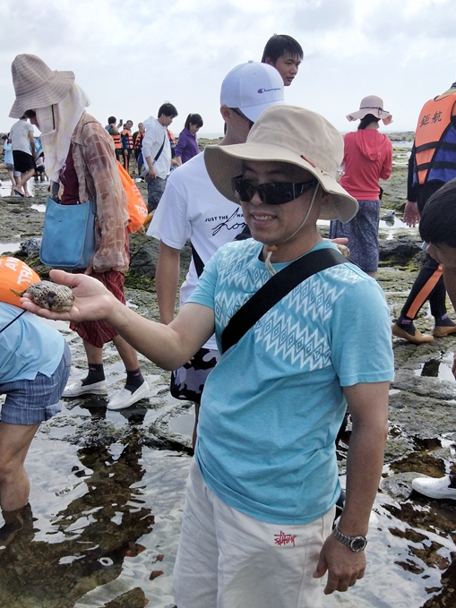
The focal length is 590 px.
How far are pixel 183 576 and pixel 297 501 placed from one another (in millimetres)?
567

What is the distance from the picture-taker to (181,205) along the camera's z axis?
114 inches

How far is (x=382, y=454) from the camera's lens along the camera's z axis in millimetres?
1613

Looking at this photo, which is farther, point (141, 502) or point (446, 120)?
point (446, 120)

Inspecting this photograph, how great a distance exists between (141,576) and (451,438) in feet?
7.60

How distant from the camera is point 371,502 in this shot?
5.41ft

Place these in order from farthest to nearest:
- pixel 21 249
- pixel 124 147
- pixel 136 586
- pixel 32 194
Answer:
pixel 124 147 > pixel 32 194 > pixel 21 249 > pixel 136 586

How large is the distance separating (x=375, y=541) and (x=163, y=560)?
1.07 m

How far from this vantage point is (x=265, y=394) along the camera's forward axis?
1675 mm

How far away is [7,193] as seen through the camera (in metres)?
19.6

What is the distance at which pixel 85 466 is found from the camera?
142 inches

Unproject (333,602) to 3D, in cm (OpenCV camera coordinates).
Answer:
(47, 132, 257)

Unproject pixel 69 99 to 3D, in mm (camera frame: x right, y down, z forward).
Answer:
(-1042, -1336, 3954)

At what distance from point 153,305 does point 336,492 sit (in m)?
5.26

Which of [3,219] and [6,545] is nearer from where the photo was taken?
[6,545]

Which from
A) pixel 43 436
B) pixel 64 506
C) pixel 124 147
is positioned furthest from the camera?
pixel 124 147

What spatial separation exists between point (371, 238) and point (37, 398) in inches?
155

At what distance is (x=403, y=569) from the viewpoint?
2.77 m

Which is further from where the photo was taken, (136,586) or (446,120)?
(446,120)

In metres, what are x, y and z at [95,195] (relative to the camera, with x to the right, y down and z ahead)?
(-0.91, -0.74, 4.08)

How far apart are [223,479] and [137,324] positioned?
530mm

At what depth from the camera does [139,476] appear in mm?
3520

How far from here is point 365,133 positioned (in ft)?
19.1
